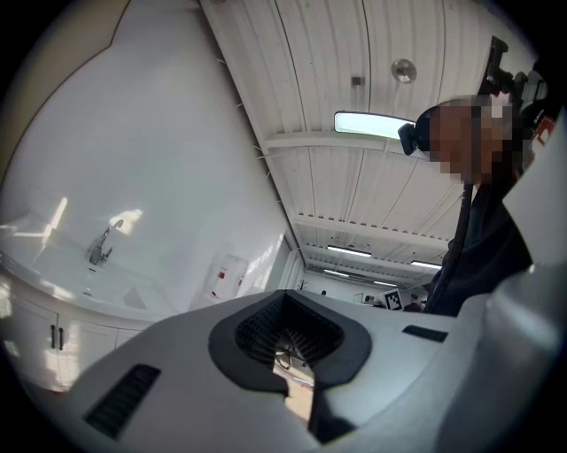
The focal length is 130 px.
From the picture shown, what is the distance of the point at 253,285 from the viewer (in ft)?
7.817

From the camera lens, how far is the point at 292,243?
457.2 centimetres

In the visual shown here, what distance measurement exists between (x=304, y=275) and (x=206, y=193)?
5431 mm

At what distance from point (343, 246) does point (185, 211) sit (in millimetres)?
4224

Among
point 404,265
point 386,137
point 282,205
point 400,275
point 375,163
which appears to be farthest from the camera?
point 400,275

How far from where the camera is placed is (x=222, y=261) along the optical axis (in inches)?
51.01

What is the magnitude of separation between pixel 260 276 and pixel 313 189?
2.010m

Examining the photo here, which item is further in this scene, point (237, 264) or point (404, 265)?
point (404, 265)

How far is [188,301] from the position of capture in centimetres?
112.1

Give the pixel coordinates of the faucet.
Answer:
(98, 251)

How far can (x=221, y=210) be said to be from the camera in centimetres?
145.5

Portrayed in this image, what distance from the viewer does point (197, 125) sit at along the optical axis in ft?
3.063

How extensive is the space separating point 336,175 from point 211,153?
1.773m

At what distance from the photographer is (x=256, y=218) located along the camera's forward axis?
2.172m

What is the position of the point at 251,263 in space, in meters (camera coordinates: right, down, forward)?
(-0.560, 0.660, 2.213)

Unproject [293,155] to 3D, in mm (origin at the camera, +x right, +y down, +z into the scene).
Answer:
(154, -1083, 1931)

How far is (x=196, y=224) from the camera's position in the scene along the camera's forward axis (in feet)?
3.858

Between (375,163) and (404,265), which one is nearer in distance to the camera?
(375,163)
